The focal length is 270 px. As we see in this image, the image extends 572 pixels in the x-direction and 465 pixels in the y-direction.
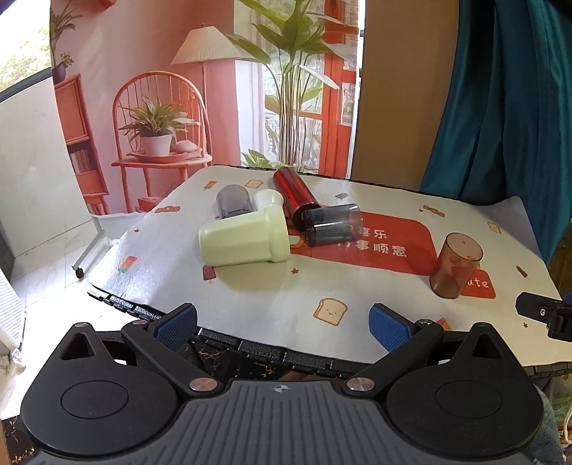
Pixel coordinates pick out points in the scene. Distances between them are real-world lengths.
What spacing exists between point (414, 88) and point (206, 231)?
2.107 ft

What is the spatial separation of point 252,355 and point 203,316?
9.3 cm

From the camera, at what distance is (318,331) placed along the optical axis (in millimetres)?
342

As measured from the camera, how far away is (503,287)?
38.3 centimetres

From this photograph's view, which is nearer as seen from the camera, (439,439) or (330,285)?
(439,439)

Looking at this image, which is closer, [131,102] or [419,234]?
[419,234]

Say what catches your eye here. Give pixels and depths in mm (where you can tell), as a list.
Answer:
- pale green steel-lined cup (245, 240): 392 mm
- red cup (295, 197): 511 mm
- dark grey translucent cup (333, 224): 445 mm
- small white cup (266, 199)

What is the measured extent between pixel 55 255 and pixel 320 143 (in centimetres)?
154.6

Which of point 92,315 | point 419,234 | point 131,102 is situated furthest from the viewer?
point 92,315

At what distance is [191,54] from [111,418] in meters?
0.935

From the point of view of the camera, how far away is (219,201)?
494 millimetres

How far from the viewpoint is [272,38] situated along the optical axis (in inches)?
25.14

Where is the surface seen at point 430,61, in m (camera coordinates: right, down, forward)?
(0.379, -0.462, 0.490)

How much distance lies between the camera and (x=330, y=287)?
40.3 cm

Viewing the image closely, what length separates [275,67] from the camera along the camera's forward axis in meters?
0.702

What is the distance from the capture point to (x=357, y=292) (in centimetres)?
39.4

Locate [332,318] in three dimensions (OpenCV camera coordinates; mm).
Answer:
(69, 107, 358)

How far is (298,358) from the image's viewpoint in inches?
12.29
